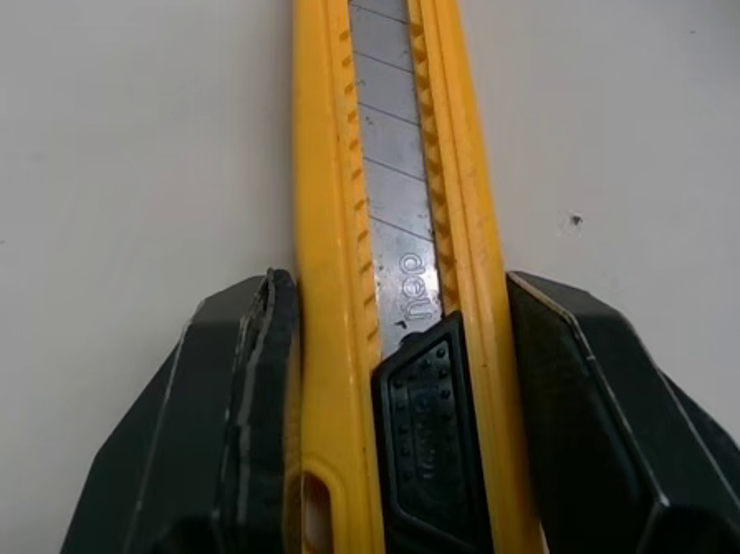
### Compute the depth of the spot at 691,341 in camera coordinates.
Roughly 9.9 cm from the viewpoint.

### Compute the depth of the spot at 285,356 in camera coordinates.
Roughly 7.2 cm from the viewpoint.

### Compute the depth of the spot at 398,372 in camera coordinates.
Roughly 8.7 cm from the viewpoint.

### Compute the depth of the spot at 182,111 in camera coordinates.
Roughly 11.6 cm from the viewpoint.

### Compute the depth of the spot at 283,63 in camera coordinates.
Roughly 11.7 cm from the viewpoint.

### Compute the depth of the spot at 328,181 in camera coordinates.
Roughly 10.1 cm from the viewpoint.

